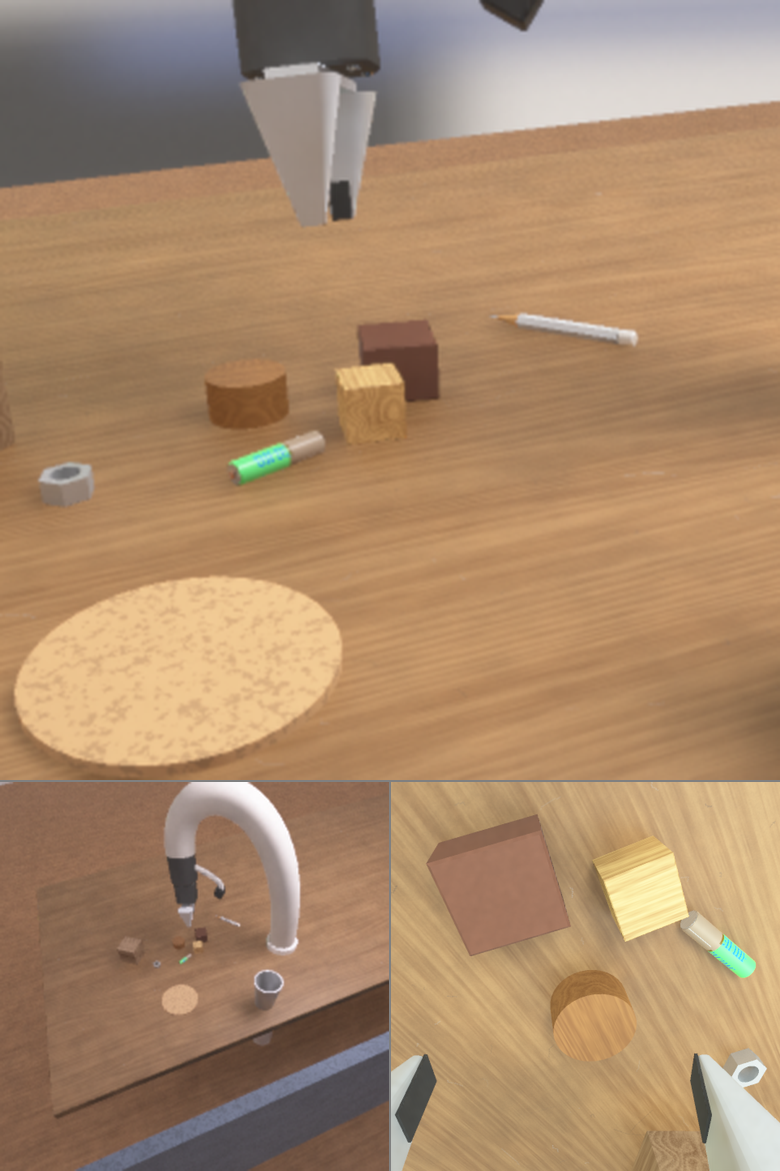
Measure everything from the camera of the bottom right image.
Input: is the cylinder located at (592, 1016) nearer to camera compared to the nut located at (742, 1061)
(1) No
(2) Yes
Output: 2
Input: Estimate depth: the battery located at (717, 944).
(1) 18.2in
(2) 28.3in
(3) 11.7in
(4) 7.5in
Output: 4
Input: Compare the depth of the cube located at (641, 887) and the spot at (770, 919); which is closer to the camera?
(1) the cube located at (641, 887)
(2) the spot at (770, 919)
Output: 1
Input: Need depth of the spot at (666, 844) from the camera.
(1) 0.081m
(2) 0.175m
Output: 2
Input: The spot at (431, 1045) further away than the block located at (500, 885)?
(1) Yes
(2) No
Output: 1
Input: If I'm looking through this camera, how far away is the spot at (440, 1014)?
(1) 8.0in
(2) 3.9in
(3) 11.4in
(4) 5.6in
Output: 1
